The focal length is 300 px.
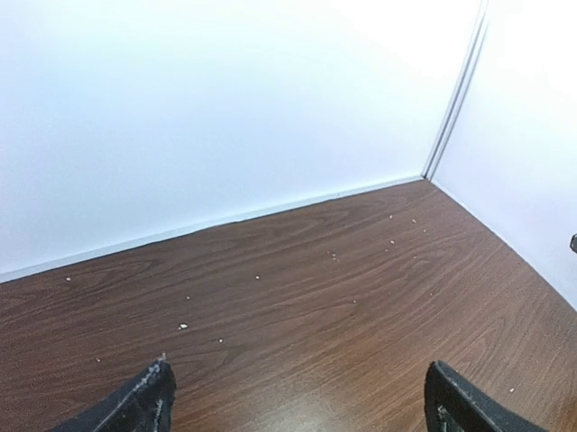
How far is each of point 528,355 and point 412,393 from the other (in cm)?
26.7

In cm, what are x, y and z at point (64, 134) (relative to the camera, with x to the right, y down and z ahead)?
(-31.7, -12.4, 31.9)

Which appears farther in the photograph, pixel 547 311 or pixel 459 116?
pixel 459 116

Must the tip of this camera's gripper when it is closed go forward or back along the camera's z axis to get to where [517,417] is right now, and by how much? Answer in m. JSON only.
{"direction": "back", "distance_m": 0.039}

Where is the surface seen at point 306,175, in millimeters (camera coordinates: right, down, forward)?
(19, -103, 615)

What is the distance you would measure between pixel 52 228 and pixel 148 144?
0.213 meters

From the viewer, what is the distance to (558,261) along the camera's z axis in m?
0.567

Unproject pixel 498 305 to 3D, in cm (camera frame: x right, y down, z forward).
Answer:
(38.8, 15.5, 48.4)

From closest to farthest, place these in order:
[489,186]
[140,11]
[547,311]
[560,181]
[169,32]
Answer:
[140,11] → [169,32] → [547,311] → [560,181] → [489,186]

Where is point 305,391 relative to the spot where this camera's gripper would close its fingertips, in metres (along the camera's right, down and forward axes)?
(0.009, 0.150, 0.239)

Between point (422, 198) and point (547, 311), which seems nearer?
point (547, 311)

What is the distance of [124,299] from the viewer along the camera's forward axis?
385 mm

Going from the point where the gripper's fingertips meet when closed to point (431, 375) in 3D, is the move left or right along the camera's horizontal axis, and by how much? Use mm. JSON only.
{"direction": "right", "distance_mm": 44}

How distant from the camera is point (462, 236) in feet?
2.099

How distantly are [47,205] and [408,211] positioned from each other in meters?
0.721

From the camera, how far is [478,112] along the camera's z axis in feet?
2.260

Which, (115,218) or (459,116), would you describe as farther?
(459,116)

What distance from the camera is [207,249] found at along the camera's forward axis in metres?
0.489

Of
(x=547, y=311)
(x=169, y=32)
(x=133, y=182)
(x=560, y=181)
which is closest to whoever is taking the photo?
(x=169, y=32)

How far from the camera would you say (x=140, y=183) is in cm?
43.0

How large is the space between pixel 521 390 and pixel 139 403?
536 mm

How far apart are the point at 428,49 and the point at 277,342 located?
676 millimetres

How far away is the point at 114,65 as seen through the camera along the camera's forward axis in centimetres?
30.8

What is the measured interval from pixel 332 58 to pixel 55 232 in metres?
0.555

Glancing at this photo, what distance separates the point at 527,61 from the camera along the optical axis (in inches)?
20.58

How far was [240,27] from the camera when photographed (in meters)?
0.368

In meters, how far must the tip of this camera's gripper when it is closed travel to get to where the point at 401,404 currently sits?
0.325
